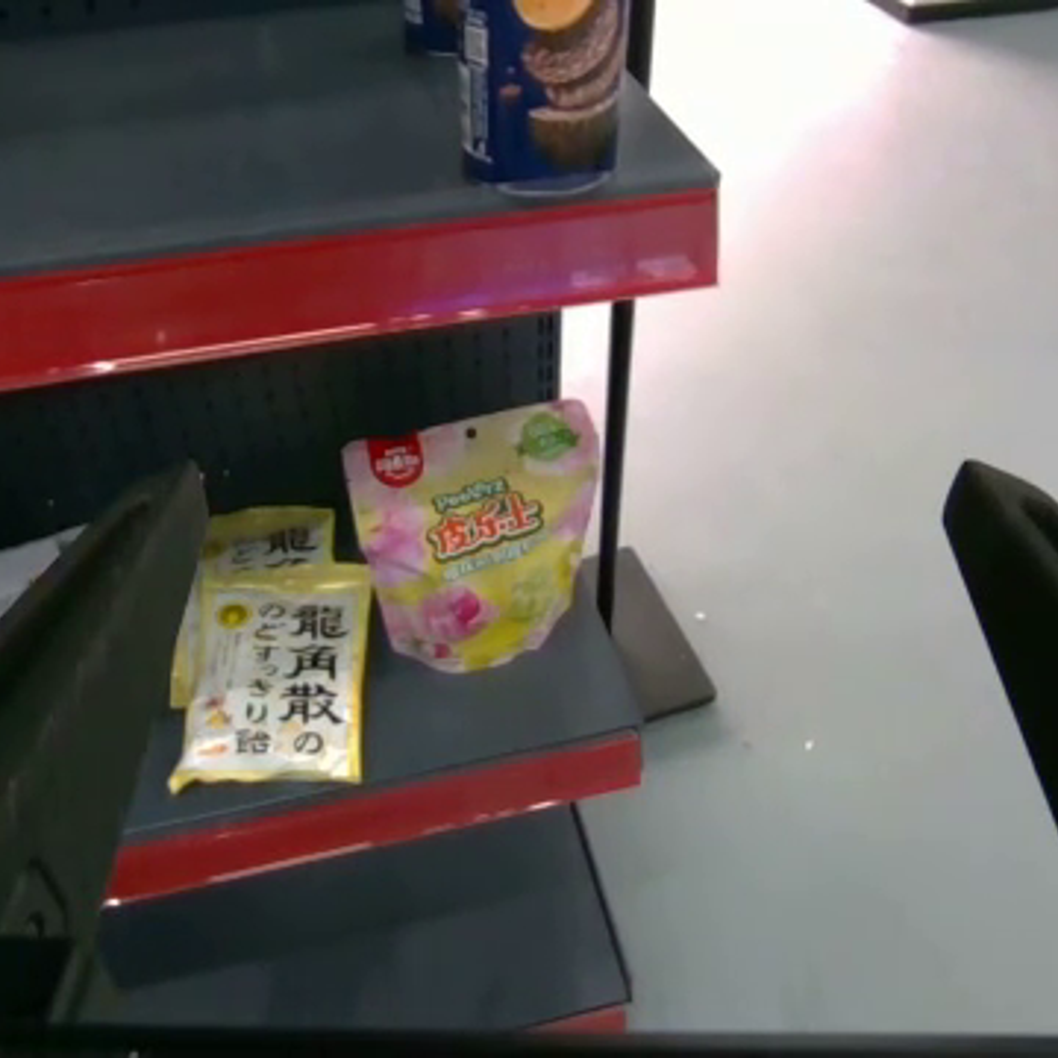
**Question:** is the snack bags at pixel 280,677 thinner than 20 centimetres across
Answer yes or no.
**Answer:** yes

